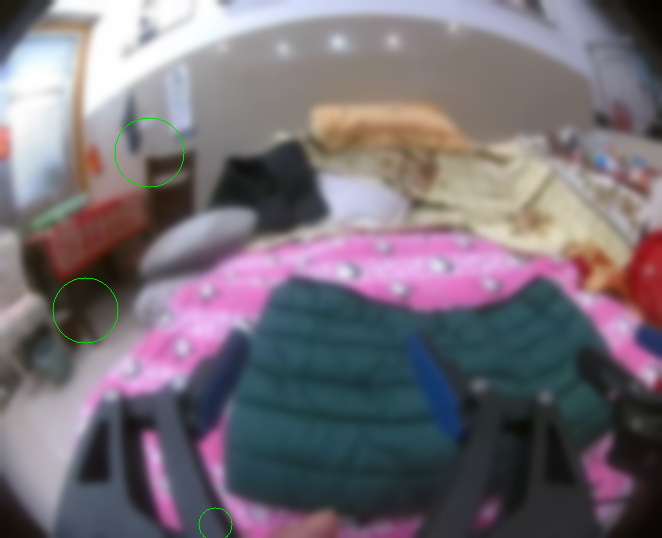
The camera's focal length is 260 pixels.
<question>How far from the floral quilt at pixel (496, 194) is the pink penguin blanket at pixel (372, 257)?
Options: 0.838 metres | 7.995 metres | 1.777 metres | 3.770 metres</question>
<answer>0.838 metres</answer>
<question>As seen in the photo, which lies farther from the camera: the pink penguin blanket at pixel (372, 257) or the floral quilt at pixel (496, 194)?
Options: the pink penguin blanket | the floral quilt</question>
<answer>the floral quilt</answer>
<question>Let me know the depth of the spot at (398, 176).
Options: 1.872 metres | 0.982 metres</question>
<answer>0.982 metres</answer>
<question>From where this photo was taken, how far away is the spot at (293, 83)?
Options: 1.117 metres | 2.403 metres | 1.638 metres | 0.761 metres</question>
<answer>1.117 metres</answer>
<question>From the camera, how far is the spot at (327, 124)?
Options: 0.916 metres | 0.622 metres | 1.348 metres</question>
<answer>0.916 metres</answer>
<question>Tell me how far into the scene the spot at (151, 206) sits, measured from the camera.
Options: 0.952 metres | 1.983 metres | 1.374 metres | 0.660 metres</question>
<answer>0.952 metres</answer>
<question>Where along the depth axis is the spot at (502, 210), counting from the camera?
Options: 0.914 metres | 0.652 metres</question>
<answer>0.914 metres</answer>
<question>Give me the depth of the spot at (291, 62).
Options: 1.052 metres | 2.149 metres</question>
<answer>1.052 metres</answer>
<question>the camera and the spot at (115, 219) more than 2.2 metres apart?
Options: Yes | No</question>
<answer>No</answer>
